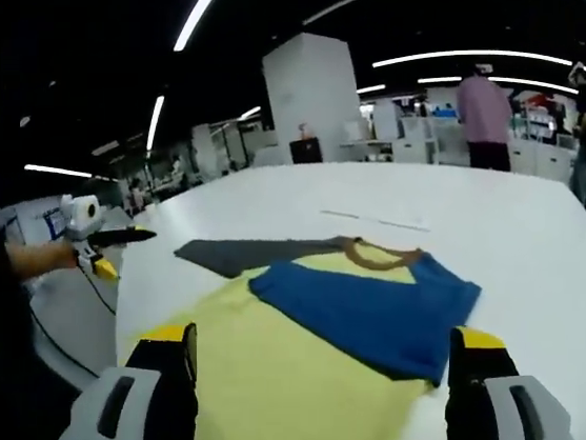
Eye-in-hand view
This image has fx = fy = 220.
greater camera distance (the surface at [303, 228], the surface at [311, 157])	the surface at [311, 157]
d(the surface at [365, 225], the surface at [311, 157])	2518mm
deeper of the surface at [365, 225] and the surface at [351, 273]	the surface at [365, 225]
the surface at [318, 319] depth estimate	241mm
the surface at [269, 78] distance to camera	3070mm
camera depth of the surface at [230, 121]	5564mm
